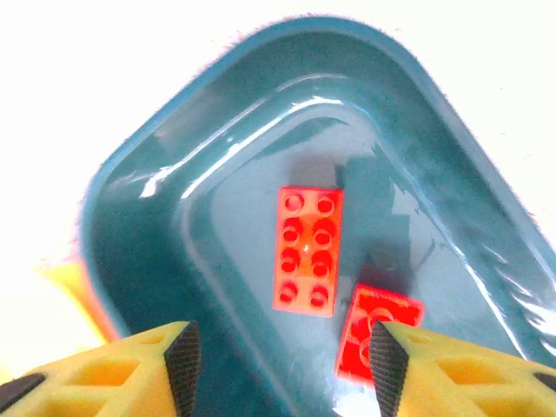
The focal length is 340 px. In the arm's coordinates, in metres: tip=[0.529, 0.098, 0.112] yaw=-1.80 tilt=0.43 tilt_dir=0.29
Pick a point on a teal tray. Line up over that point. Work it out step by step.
Teal tray: pixel (319, 102)
Spot straight below the gripper: (319, 266)
Gap right in the image ≈ -0.003 m
Gap up in the image ≈ 0.086 m
Image right, in the arm's axes = (cos(yaw), sin(yaw)) = (cos(-1.80), sin(-1.80)) = (-0.227, -0.974)
Image up, in the arm's axes = (-sin(yaw), cos(yaw)) = (0.974, -0.227)
Move = gap right × image right + gap up × image up = -0.003 × (-0.227, -0.974) + 0.086 × (0.974, -0.227) = (0.084, -0.017) m
Target = tip + move = (0.529, 0.098) + (0.084, -0.017) = (0.613, 0.081) m
Distance to move = √(0.084² + (-0.017)²) = 0.086 m
Already lined up (within 0.02 m)? 0.086 ≥ 0.02, so no
